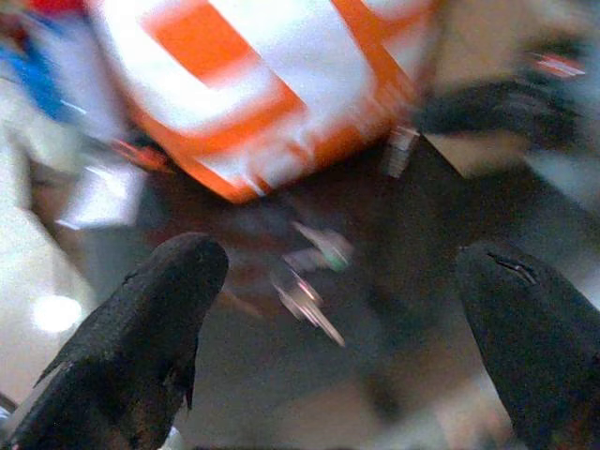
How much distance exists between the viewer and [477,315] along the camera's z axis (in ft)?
0.29

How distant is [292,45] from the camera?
1.013ft

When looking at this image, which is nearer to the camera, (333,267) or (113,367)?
(113,367)

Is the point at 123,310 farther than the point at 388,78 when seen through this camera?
No

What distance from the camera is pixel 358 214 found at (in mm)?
365

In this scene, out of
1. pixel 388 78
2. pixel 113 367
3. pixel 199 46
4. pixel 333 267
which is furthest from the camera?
pixel 388 78

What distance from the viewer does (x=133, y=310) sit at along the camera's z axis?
0.06 metres

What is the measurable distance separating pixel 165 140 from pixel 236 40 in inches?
4.24

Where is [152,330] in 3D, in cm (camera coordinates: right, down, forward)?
(-2.6, 1.8, 6.6)

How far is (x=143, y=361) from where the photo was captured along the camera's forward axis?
0.06 metres

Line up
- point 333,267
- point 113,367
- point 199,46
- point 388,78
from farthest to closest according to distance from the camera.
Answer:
1. point 388,78
2. point 333,267
3. point 199,46
4. point 113,367

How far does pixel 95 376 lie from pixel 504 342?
7.6 cm

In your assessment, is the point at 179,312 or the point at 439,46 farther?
the point at 439,46

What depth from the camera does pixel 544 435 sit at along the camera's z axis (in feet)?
0.22

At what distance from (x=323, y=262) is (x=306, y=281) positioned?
2.5cm

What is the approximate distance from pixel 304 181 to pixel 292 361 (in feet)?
0.60

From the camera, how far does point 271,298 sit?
0.32 m

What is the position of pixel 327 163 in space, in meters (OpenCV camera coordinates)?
(0.027, -0.067, 0.411)

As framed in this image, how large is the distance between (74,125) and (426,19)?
1.290 feet

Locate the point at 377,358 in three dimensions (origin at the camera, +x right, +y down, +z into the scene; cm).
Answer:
(5.7, 10.1, 28.8)

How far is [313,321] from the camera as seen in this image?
0.987 ft

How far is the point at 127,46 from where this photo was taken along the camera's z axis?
27.5 centimetres

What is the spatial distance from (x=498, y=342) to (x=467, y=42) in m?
0.34
